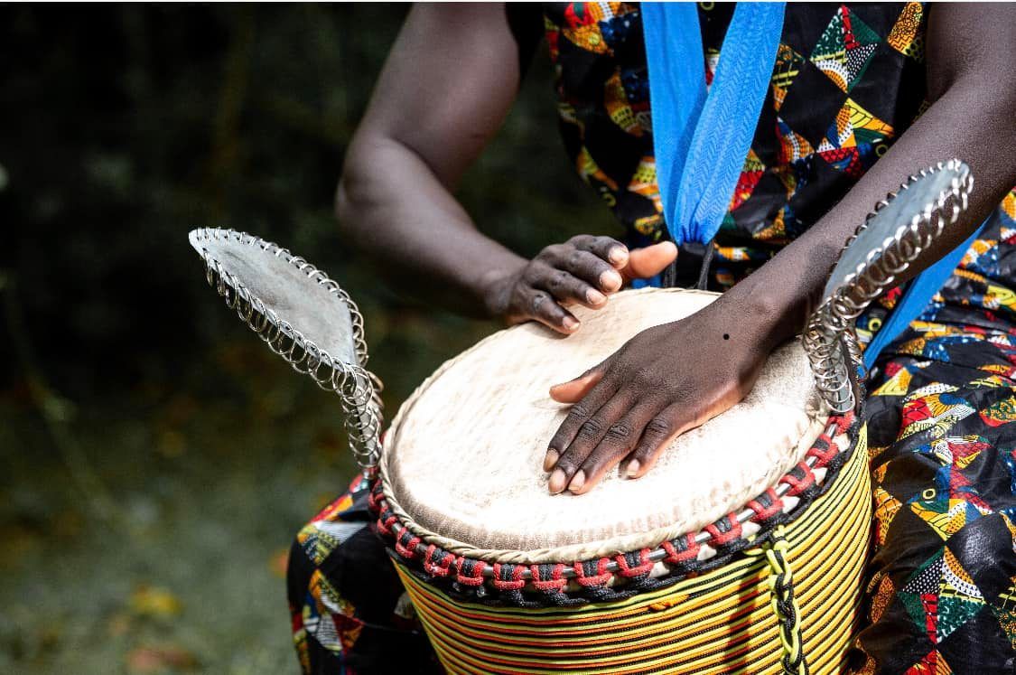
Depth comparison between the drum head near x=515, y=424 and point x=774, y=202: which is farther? The more distant is point x=774, y=202.
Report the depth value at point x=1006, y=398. 126.3 cm.
